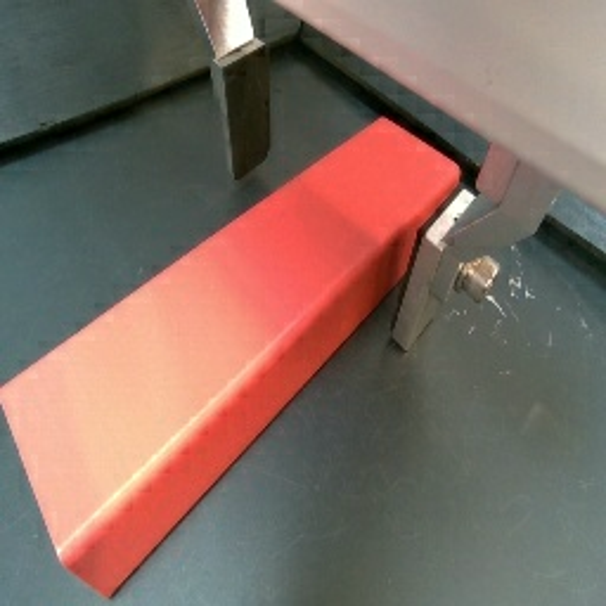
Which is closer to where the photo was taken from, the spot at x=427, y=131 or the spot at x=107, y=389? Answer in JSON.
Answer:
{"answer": "spot at x=107, y=389"}
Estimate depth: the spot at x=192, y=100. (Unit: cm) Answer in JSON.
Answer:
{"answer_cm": 20.9}
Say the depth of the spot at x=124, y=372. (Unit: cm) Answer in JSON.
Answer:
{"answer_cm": 9.0}
